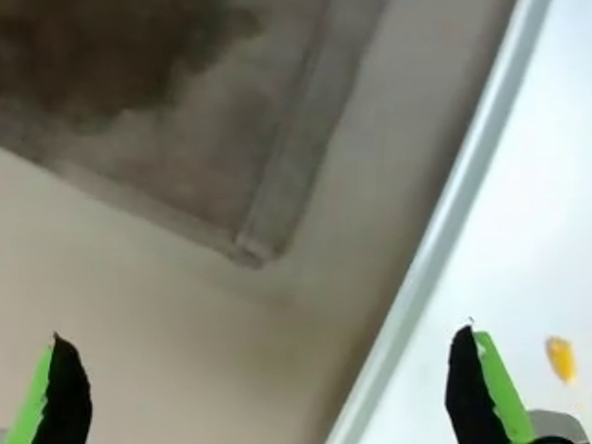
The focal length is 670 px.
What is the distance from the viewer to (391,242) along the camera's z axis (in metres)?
0.279

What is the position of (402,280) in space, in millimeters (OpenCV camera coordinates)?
(45, 25, 281)

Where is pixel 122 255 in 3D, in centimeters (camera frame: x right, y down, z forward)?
(-7.6, 1.5, 28.9)

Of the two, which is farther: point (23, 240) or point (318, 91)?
point (23, 240)

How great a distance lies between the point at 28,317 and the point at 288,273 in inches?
4.89

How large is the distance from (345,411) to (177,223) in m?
0.102

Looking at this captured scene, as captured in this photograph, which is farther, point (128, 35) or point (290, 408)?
point (290, 408)

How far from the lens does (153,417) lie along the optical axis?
29.8 centimetres

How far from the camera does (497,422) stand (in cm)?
10.9

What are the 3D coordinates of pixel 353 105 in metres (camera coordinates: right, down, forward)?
(0.024, -0.047, 0.274)

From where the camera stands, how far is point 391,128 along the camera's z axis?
274 mm

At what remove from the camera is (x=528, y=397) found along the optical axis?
282mm

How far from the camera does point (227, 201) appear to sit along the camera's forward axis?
26.8cm

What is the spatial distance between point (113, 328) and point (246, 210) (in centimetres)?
8.6

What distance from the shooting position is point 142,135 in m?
0.269

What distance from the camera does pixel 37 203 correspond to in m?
0.289

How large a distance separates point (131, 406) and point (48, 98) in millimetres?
144

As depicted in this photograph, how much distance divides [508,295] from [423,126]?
8.0 centimetres

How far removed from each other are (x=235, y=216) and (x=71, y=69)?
9.4 cm

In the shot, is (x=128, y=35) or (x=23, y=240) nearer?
(x=128, y=35)

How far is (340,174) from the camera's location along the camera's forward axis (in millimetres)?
278
